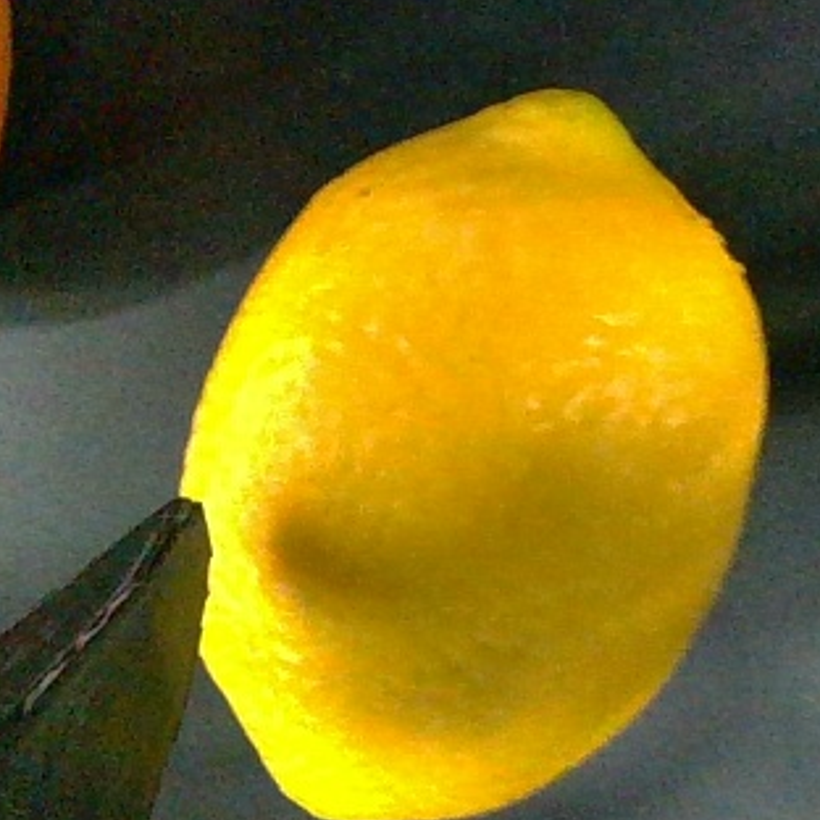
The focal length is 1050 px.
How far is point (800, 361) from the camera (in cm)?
15.2
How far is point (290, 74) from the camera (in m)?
0.16
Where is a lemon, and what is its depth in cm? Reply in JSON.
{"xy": [479, 424], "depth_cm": 9.8}
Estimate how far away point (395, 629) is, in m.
0.10
